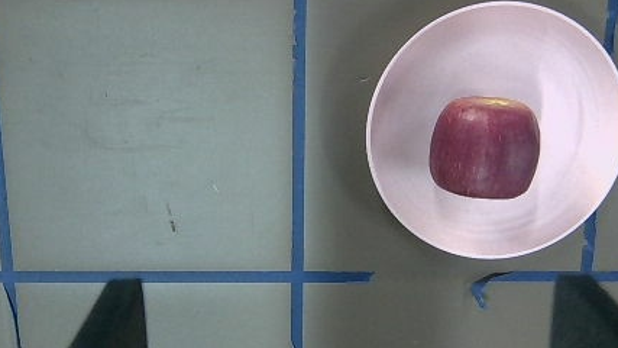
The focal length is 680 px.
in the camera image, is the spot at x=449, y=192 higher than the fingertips Yes.
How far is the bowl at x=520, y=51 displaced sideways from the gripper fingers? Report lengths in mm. Close to 146 mm right.
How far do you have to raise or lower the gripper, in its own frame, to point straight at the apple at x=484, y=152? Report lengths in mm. The gripper should go 38 mm down.
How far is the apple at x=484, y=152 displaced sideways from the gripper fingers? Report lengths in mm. Close to 107 mm right.
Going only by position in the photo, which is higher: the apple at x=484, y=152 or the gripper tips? In the photo, the apple at x=484, y=152 appears higher than the gripper tips.
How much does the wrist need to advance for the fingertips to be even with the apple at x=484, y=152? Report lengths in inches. Approximately 11.7 in.
